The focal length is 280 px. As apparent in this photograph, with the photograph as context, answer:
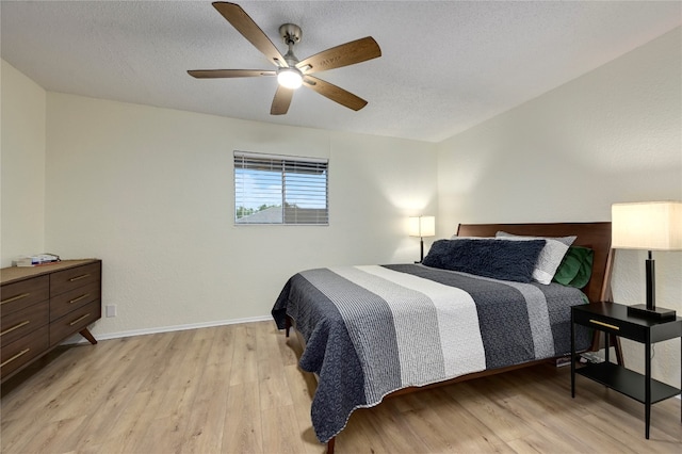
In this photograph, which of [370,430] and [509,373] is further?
[509,373]

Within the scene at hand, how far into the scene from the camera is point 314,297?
75.5 inches

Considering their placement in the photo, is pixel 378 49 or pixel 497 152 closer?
pixel 378 49

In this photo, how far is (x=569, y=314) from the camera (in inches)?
76.8

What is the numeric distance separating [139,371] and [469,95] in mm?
3858

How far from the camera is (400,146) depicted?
4.20m

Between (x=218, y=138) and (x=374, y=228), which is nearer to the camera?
(x=218, y=138)

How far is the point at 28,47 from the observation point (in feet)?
6.85

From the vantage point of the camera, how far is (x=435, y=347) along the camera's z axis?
1.60 meters

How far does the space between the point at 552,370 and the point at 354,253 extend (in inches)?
94.0

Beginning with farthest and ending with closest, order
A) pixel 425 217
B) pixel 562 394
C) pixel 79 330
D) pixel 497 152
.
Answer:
1. pixel 425 217
2. pixel 497 152
3. pixel 79 330
4. pixel 562 394

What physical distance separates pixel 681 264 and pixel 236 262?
3849mm

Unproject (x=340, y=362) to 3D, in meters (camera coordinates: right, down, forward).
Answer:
(0.00, 0.68, 1.40)

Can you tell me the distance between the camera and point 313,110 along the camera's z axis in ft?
10.4

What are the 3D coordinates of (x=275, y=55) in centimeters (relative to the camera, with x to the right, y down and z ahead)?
(-40, -105, 172)

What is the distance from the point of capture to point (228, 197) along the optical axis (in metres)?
3.38

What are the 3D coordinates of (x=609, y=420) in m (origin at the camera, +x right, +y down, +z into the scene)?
(1.57, 1.13, 1.64)

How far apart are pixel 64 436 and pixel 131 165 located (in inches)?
96.8

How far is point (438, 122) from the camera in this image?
354 centimetres

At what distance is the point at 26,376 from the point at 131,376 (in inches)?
31.9

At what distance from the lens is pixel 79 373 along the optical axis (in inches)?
87.2

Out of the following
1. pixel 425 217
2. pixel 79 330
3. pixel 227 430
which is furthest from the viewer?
pixel 425 217

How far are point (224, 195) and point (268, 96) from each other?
1265 mm
